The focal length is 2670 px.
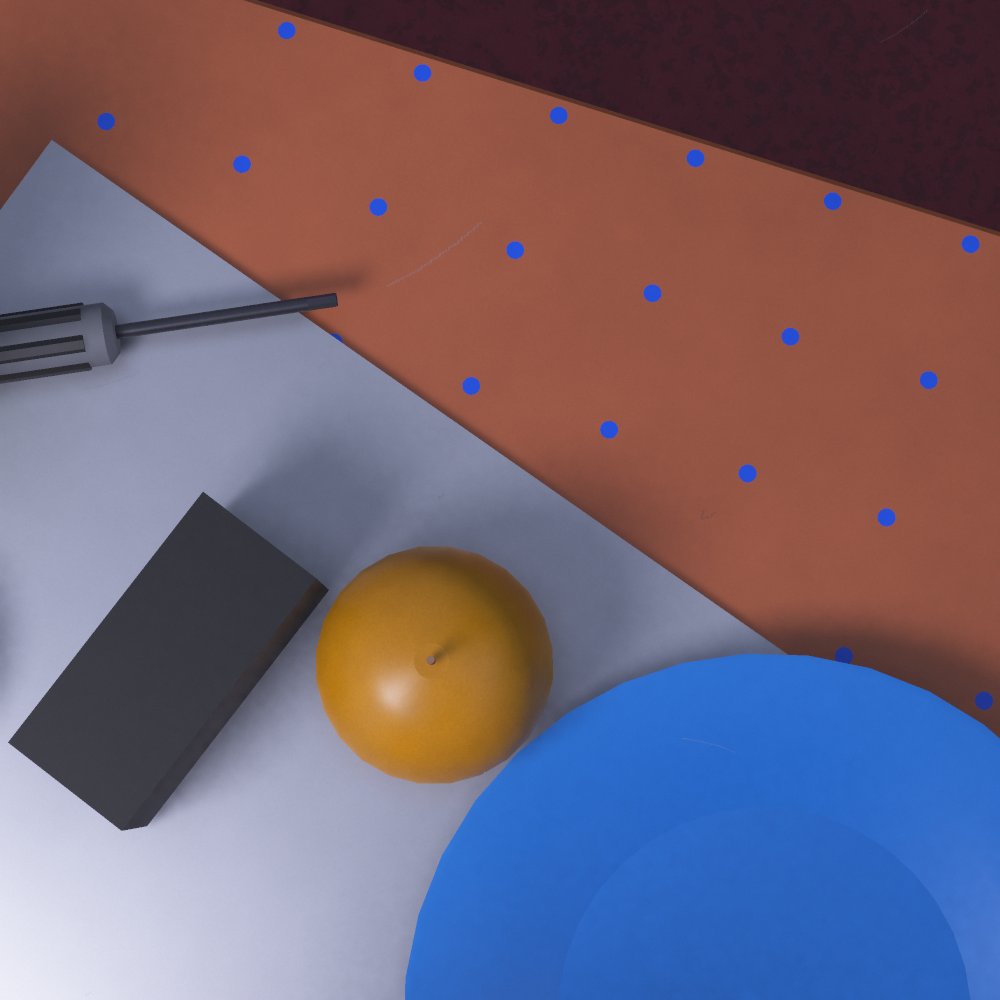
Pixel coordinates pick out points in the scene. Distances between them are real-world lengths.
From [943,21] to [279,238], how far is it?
80.0cm

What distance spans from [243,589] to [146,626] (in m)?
0.033

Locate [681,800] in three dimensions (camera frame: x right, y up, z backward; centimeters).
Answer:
(6.1, -10.1, -89.6)

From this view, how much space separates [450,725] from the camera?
839mm

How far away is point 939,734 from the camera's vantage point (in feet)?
2.903

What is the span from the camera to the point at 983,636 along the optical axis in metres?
0.910

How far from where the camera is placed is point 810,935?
0.894 meters

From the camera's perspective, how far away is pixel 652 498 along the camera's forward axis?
3.003 feet

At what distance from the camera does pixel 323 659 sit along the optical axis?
33.74 inches

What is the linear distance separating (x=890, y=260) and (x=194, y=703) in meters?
0.285

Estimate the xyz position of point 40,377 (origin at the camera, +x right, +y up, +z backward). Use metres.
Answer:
(-0.156, 0.042, -0.906)

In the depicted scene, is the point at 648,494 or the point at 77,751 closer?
the point at 77,751

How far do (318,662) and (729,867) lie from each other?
15.7 cm

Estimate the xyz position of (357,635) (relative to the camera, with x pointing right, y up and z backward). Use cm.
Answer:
(-4.5, -4.3, -84.4)

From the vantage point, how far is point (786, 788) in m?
0.897

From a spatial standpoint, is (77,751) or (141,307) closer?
(77,751)

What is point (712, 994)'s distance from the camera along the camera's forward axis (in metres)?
0.893

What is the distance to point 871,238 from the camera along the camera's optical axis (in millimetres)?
924

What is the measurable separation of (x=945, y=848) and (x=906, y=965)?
41mm

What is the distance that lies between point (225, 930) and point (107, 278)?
0.226 m
